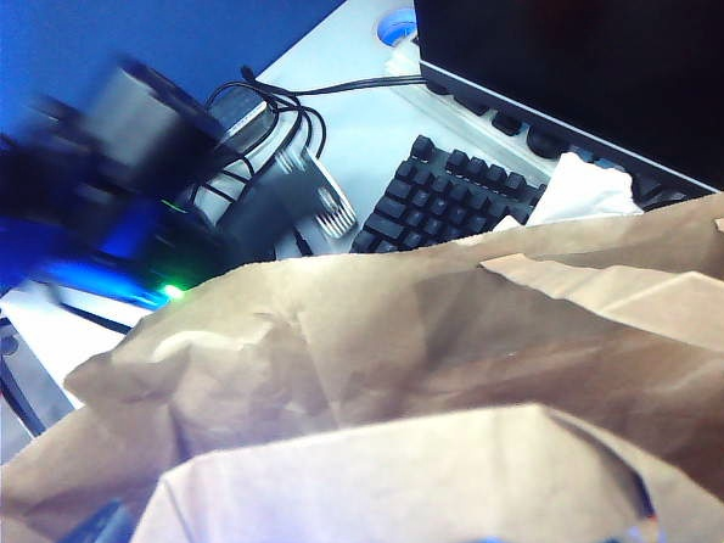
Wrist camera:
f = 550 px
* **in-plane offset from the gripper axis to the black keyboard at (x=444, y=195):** Right 4.5 centimeters / down 10.9 centimeters.
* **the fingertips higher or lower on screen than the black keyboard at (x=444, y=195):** Lower.
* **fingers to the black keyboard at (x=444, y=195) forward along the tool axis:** 41.7 centimeters.
